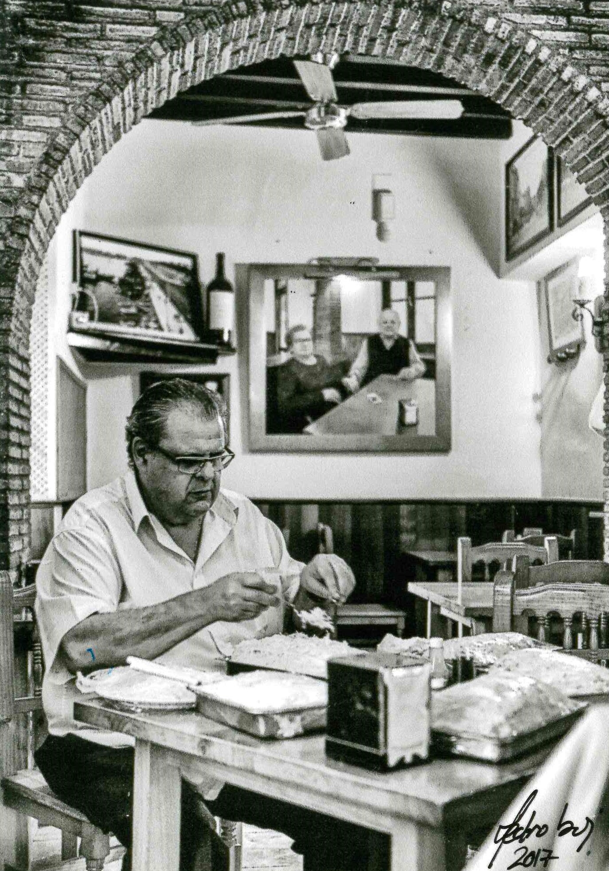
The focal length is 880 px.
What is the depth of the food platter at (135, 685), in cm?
156.0
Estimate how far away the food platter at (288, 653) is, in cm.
171.0
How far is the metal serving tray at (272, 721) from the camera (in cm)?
132.5
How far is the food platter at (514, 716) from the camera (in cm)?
125.6
